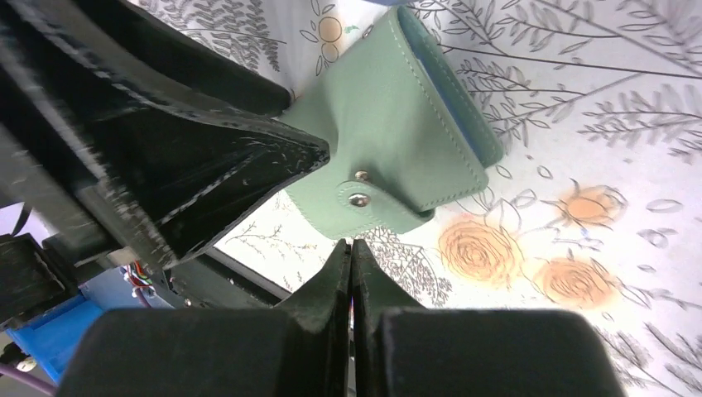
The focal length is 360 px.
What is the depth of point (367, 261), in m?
0.115
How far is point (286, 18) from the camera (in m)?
0.173
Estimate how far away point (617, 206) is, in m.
0.133
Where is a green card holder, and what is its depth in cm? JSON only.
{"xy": [391, 111], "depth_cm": 15.1}
